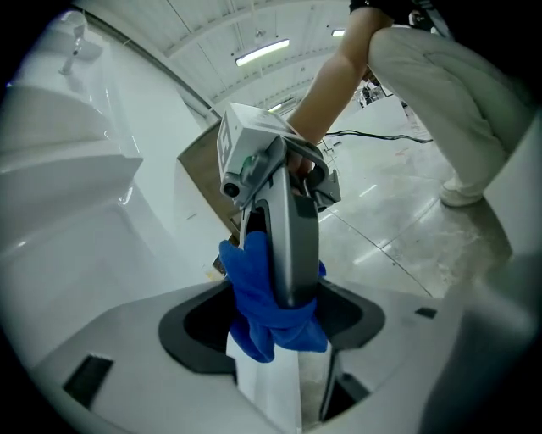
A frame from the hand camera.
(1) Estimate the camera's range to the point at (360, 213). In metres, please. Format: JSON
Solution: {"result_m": 0.420}
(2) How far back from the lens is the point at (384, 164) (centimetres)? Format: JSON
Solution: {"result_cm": 60.9}
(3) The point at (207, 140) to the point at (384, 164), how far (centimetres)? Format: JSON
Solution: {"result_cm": 110.6}
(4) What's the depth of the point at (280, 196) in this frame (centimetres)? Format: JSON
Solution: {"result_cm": 10.1}
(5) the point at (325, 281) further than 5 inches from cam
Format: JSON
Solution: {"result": false}
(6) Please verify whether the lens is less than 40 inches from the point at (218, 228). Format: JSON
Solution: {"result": true}
